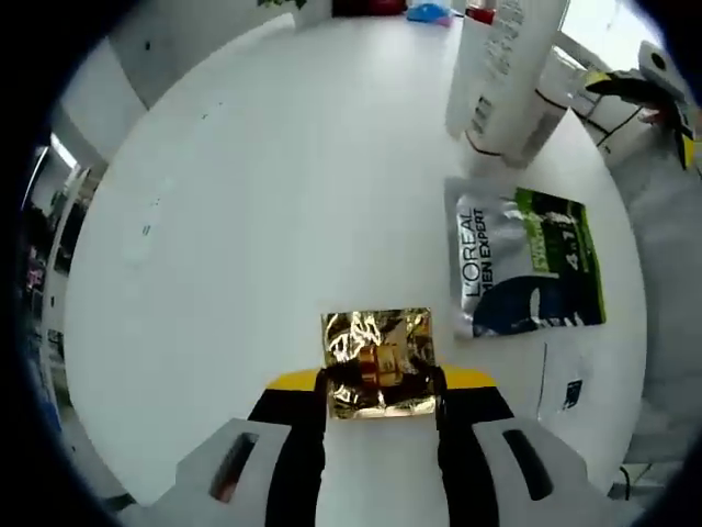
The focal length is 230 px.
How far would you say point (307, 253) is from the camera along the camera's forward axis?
0.15 m

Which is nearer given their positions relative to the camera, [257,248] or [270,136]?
[257,248]

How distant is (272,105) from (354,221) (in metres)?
0.21

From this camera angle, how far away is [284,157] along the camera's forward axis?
18.0 cm

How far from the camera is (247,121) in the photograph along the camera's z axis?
20.7 centimetres

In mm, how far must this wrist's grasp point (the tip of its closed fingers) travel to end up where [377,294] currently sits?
40

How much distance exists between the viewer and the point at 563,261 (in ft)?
0.45

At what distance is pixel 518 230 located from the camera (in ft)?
0.48

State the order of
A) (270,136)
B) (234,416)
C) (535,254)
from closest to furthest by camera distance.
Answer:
(234,416) < (535,254) < (270,136)

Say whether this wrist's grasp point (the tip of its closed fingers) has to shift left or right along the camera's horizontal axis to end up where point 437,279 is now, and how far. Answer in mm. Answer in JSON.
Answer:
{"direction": "right", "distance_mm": 43}

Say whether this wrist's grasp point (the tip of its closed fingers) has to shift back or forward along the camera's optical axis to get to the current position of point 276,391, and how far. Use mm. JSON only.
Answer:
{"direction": "back", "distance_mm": 44}

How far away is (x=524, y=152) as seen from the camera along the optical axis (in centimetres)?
14.6

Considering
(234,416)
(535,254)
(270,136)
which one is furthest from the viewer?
(270,136)

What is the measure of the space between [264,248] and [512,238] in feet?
0.58

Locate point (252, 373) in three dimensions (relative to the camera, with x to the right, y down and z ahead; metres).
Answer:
(-0.079, 0.068, 0.127)

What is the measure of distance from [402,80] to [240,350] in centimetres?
33.1

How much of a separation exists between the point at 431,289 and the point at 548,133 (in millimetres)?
157

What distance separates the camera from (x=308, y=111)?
0.20 m

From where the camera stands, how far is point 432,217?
156mm

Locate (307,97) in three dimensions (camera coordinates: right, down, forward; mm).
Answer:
(-79, -207, 213)

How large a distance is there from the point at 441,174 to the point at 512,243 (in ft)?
0.25

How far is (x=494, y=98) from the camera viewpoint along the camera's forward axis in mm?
93

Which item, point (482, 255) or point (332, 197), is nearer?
point (482, 255)

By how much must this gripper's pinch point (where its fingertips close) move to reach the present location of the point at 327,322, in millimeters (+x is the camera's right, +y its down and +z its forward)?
(-24, -21, 6)

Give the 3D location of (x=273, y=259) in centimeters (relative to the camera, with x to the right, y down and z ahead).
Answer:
(-6.9, -0.8, 15.0)

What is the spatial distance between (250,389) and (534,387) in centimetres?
19.3
